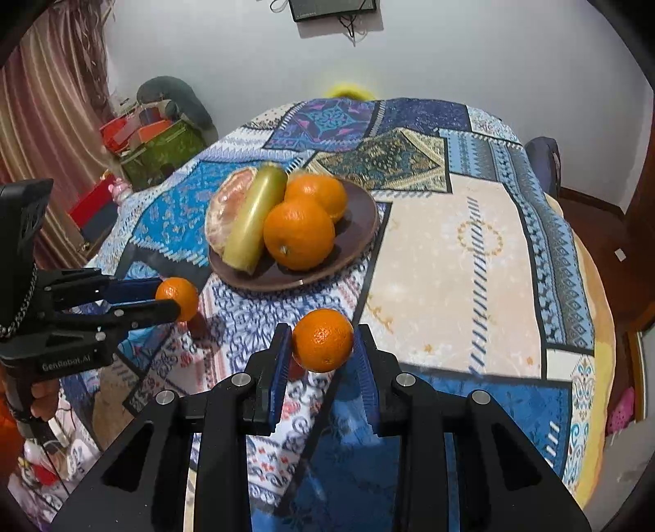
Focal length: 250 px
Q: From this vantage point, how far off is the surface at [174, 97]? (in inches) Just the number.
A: 42
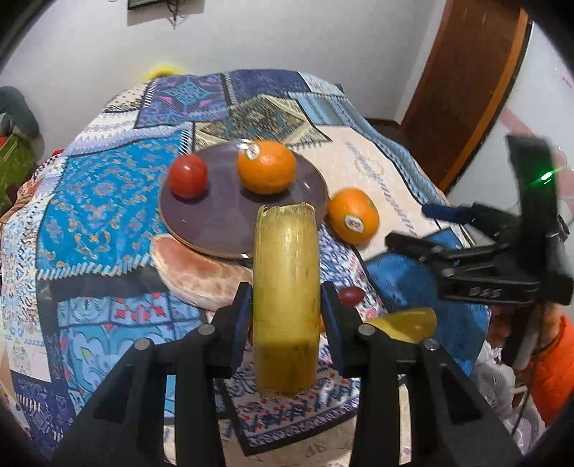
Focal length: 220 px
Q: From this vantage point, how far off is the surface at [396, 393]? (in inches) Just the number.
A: 2
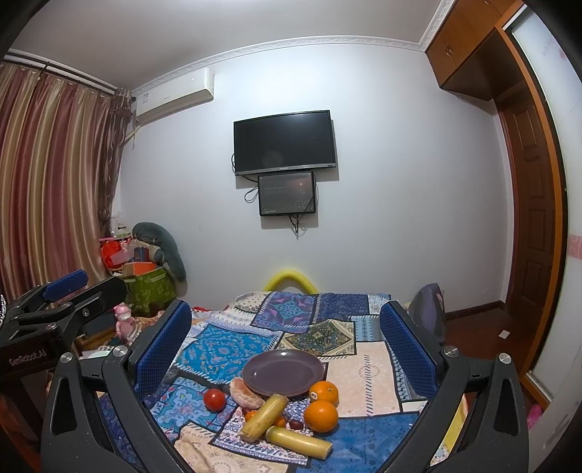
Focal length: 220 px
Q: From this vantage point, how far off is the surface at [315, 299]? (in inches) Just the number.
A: 36
